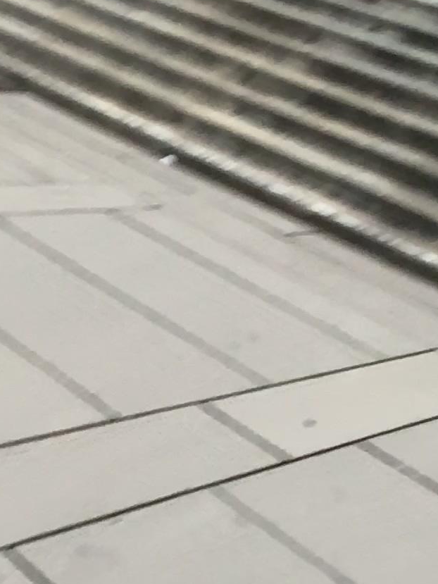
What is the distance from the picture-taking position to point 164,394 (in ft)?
12.2

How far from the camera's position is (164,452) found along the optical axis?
3.32 metres

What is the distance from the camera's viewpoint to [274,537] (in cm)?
303

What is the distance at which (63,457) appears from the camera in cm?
313

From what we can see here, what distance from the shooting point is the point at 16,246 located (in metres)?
4.71

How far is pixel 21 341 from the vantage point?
3834 millimetres
